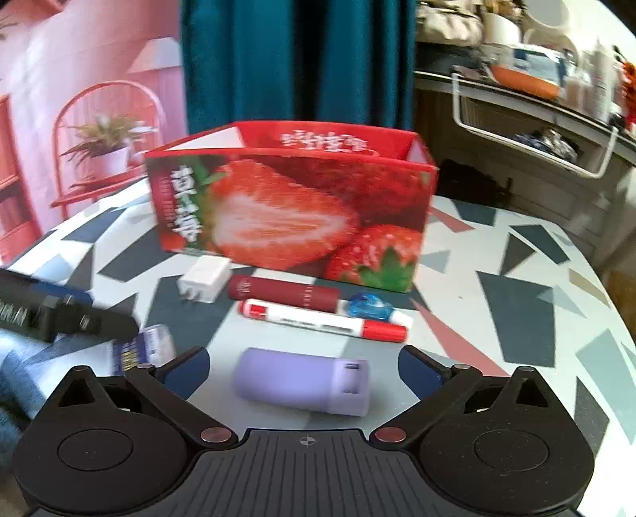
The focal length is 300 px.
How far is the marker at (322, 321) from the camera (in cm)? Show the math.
Real size ≈ 14.4 cm
Opposite edges: (238, 306), (406, 336)
Apparent size = √((406 - 238)² + (336 - 306)²) = 171 px
Distance = focal length × real size / apparent size = 300 × 14.4 / 171 = 25.3 cm
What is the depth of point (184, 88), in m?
0.493
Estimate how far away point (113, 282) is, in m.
0.300
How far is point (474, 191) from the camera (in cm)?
79.0
